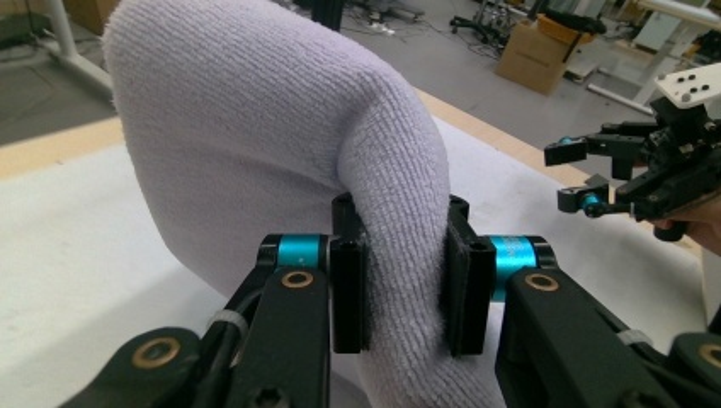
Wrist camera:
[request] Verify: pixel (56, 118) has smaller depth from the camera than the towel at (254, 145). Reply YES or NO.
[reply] NO
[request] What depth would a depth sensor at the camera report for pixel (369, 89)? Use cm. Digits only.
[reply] 8.5
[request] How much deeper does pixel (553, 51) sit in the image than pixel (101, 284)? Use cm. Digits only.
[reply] 218.1
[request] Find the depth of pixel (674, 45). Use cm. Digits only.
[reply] 273.6
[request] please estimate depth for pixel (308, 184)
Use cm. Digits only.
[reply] 9.9
